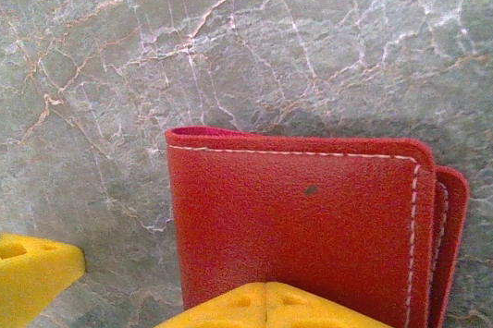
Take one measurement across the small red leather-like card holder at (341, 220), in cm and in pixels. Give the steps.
Actual span ≈ 7.3 cm
Edges: (173, 200), (455, 252)
Apparent span = sqrt((455 - 173)^2 + (252 - 200)^2) = 287 px
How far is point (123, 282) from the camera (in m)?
0.159
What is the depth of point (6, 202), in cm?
20.5
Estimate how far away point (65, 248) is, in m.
0.165
